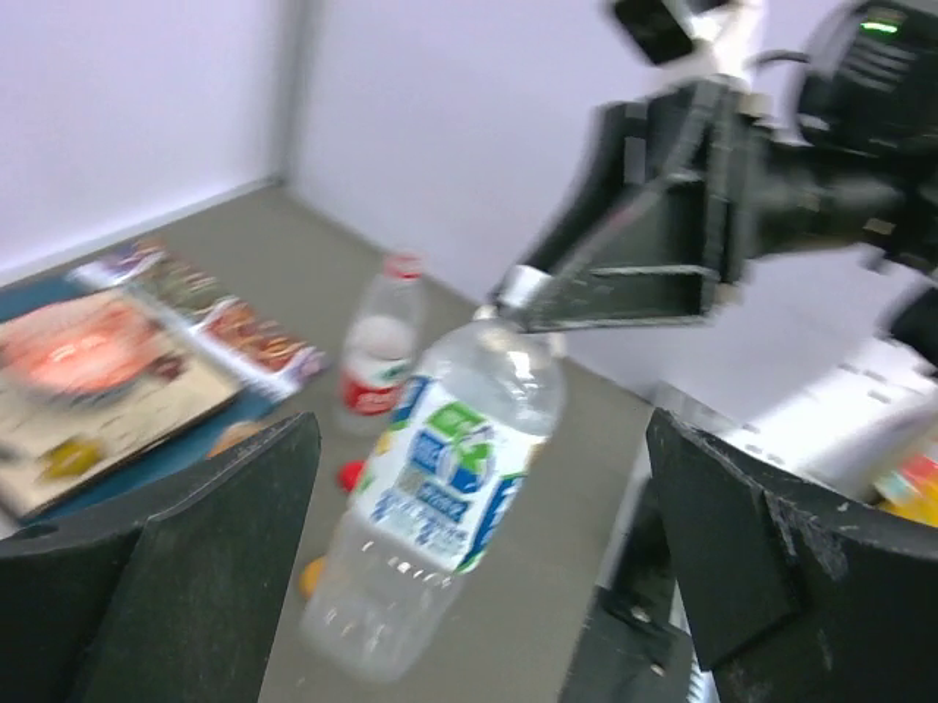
- Fingertips: closer than 0.22 meters to the bottle at x=383, y=337?
(A) No
(B) Yes
- A
- Is the red plastic cap at x=405, y=267 left or right of the robot hand?
(A) right
(B) left
- B
- Along the approach direction, how far is the red plastic cap at x=405, y=267 past the fingertips?
(A) 0.29 meters
(B) 0.16 meters
- A
